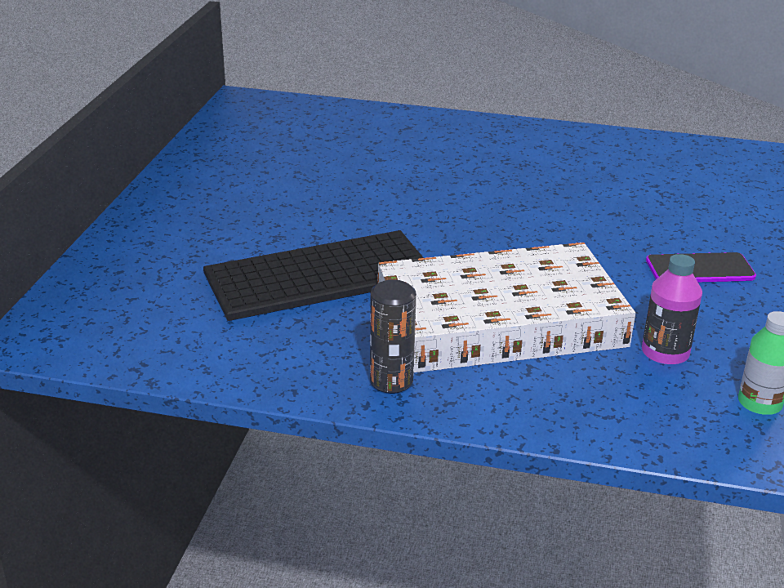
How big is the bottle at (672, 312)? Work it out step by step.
True size ≈ 14.1 cm
Edge pixels: (663, 362), (683, 255)
Size in the image = √((683 − 663)² + (362 − 255)²) = 109 px
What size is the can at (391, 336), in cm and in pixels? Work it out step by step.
True size ≈ 14.0 cm
Edge pixels: (390, 393), (394, 279)
Size in the image = √((394 − 390)² + (393 − 279)²) = 114 px
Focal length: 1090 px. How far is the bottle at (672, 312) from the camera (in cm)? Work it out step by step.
Distance from the camera = focal length × true size ÷ size in the image = 1090 × 14.1 ÷ 109 = 141.0 cm
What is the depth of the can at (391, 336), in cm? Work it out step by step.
Distance from the camera = focal length × true size ÷ size in the image = 1090 × 14.0 ÷ 114 = 133.9 cm
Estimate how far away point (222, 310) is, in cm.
146.0
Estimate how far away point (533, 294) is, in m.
1.410
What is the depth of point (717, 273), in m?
1.550
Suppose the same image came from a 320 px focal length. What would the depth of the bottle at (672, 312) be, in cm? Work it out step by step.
Distance from the camera = focal length × true size ÷ size in the image = 320 × 14.1 ÷ 109 = 41.4 cm
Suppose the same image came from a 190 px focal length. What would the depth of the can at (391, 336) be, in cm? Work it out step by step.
Distance from the camera = focal length × true size ÷ size in the image = 190 × 14.0 ÷ 114 = 23.3 cm
